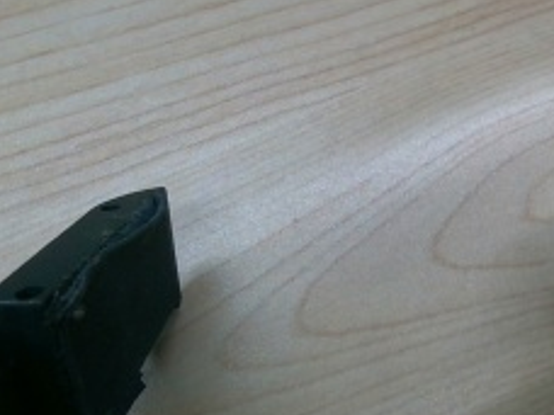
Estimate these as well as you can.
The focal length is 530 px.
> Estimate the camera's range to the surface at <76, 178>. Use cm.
about 12.1 centimetres
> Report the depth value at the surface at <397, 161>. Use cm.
about 11.4 centimetres
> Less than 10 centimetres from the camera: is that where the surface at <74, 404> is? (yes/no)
yes
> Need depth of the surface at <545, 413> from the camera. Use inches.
about 3.4 inches
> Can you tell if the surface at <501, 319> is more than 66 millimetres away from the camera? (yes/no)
yes
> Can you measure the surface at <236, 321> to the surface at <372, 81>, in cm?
about 6.5 centimetres
